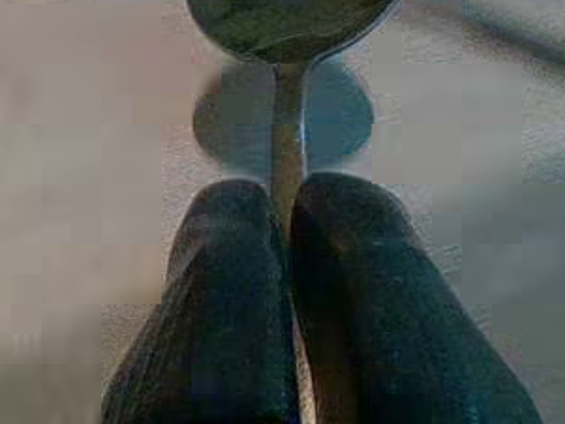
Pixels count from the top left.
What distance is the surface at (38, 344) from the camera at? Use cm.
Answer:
It's about 12.3 cm away.
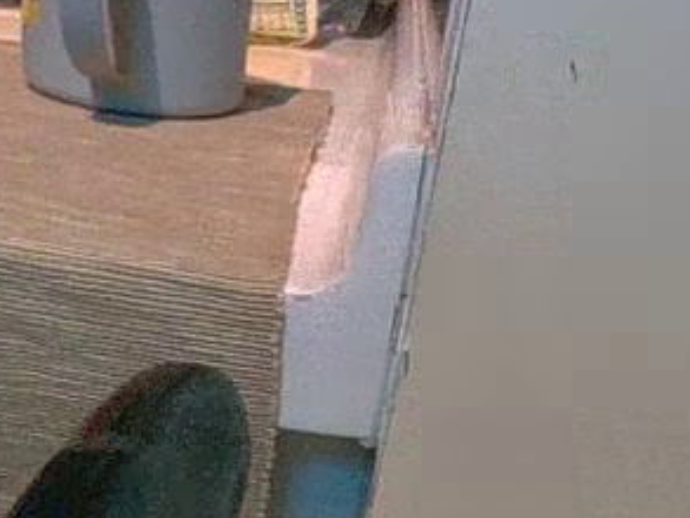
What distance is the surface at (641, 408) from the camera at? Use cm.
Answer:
It's about 20.7 cm away.
